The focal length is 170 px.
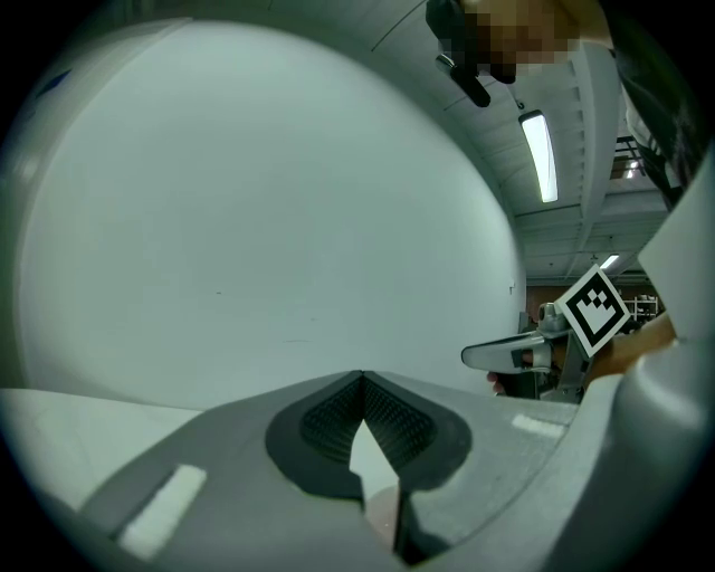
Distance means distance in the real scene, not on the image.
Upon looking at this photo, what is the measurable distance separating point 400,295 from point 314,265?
0.884 feet

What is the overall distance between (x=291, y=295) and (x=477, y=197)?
1.251 metres

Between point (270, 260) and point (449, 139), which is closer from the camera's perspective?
point (270, 260)

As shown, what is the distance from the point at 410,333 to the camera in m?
0.514

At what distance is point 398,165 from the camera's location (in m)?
0.506

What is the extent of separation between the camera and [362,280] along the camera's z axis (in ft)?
1.380

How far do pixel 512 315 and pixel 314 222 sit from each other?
6.827 ft

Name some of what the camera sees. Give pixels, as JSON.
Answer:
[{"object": "ceiling light", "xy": [539, 154]}]

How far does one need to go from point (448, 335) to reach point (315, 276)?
59.9 centimetres

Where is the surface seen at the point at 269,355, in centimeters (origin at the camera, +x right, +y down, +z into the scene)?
(-17.5, 14.1, 30.0)

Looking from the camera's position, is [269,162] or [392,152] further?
[392,152]

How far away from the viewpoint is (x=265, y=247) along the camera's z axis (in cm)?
30.1

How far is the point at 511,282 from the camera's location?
52.93 inches

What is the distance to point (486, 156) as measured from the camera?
1.115m

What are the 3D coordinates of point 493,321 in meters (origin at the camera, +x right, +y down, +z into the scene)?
(0.962, 0.258, 0.999)

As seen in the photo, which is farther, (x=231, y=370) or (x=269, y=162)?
(x=269, y=162)

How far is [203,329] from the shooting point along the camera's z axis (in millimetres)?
236

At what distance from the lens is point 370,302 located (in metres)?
0.433
